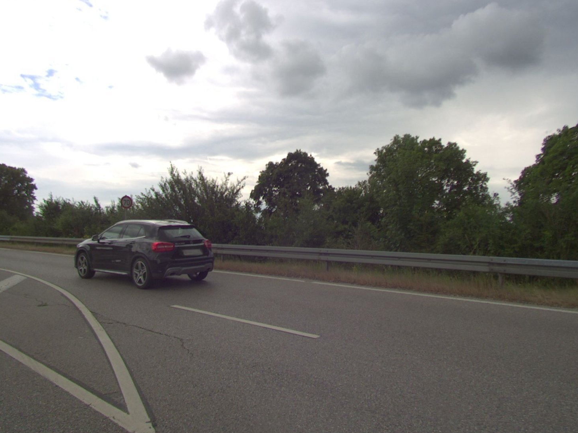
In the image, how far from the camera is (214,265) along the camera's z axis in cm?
734

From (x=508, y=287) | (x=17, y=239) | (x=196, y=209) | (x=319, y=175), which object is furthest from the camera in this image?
(x=319, y=175)

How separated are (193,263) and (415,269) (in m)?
6.62

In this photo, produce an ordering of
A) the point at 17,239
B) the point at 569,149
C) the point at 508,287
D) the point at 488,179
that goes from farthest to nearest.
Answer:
the point at 488,179
the point at 569,149
the point at 17,239
the point at 508,287

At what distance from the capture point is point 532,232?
991 cm

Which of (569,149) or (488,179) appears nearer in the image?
(569,149)

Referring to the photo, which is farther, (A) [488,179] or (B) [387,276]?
(A) [488,179]

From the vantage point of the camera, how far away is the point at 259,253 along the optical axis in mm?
8217

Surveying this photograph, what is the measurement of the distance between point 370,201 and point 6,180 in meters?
40.4

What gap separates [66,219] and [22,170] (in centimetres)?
3048

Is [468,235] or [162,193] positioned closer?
[468,235]

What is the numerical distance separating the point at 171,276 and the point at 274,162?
33.2 meters

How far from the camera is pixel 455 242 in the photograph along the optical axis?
10.3 meters

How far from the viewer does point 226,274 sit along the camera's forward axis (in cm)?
741

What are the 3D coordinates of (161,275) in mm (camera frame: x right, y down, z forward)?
(-2600, 1168, 7869)

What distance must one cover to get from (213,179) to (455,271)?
1249 cm

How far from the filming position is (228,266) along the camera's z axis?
745cm

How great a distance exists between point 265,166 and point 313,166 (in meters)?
5.09

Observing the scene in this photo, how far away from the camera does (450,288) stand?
27.1ft

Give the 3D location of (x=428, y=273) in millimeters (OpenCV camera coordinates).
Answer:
(3373, 1340, 10004)

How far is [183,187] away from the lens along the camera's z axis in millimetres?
16256

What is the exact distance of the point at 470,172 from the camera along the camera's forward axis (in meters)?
31.2

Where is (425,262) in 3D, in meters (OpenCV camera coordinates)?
(2.97, 0.97, 9.02)
